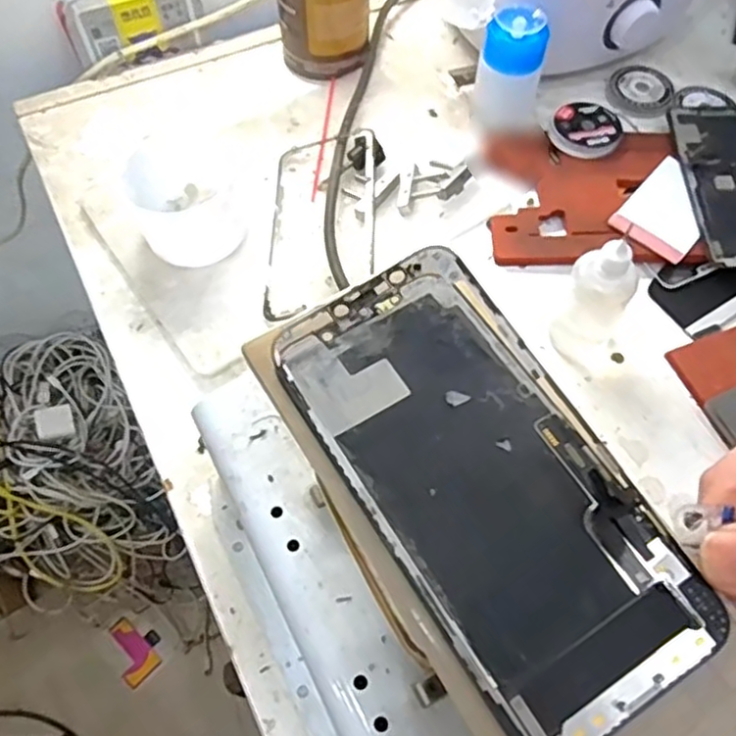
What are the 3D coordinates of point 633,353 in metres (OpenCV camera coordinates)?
(0.158, -0.009, 0.405)

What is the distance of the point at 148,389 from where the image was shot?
0.39 m

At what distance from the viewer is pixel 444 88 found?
518 mm

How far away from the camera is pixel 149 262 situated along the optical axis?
42.5 cm

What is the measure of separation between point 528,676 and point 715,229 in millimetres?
353

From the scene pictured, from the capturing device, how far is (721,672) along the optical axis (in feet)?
0.59

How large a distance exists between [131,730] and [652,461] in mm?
916

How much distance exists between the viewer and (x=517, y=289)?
0.43m

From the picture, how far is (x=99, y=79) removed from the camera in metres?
0.51

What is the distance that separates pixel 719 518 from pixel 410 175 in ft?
1.05

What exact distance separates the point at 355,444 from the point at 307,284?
21.8cm

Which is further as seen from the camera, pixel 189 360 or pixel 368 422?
pixel 189 360

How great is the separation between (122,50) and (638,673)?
521 millimetres

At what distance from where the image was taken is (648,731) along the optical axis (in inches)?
6.84

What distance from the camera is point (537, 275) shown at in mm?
432

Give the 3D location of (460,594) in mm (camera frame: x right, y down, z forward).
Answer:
(26, 63, 189)

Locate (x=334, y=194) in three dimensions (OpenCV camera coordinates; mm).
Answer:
(-21, -112, 448)

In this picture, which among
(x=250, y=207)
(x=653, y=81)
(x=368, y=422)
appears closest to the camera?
(x=368, y=422)

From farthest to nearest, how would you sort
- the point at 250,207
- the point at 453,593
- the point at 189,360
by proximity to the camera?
the point at 250,207 > the point at 189,360 > the point at 453,593

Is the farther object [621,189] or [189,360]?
[621,189]

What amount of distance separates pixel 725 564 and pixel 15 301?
34.21 inches

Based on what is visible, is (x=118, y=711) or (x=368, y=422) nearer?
(x=368, y=422)

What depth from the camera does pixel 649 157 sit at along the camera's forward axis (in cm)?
46.8
